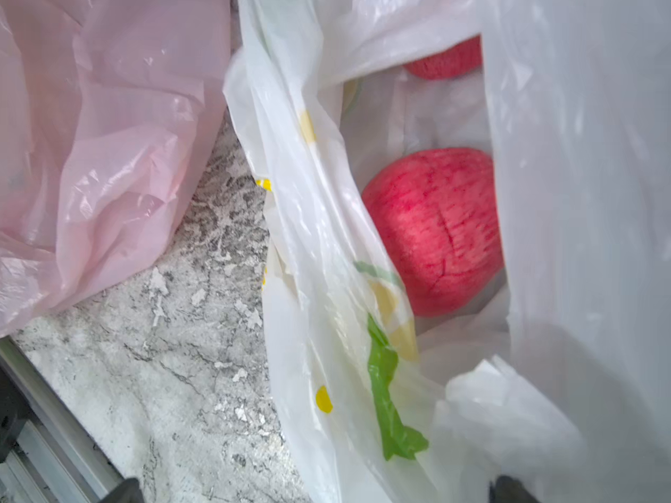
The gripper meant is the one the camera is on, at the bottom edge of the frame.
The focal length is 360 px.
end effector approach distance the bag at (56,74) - 266 millimetres.
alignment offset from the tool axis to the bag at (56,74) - Left by 212 millimetres; up by 110 millimetres.
